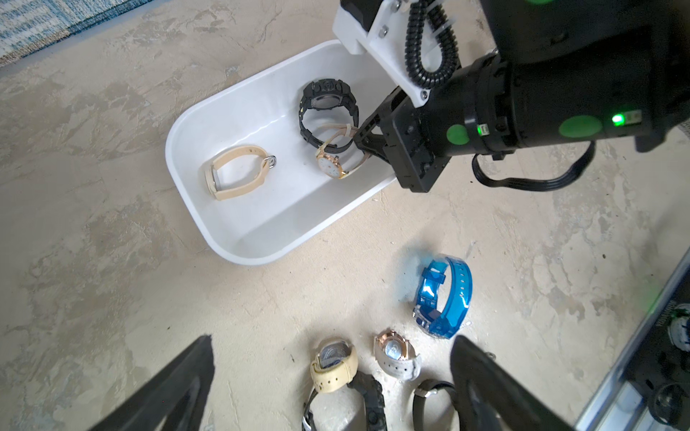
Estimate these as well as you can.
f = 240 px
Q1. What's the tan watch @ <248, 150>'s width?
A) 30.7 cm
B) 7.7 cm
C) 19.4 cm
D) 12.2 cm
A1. B) 7.7 cm

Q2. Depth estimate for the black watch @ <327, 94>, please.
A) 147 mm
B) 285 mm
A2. B) 285 mm

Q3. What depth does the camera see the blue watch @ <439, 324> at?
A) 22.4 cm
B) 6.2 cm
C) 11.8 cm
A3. A) 22.4 cm

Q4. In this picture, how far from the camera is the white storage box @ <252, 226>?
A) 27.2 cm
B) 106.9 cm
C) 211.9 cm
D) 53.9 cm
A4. A) 27.2 cm

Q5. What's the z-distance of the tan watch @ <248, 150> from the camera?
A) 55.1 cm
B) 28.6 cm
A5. B) 28.6 cm

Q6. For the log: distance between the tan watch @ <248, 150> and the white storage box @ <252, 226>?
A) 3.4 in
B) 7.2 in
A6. A) 3.4 in

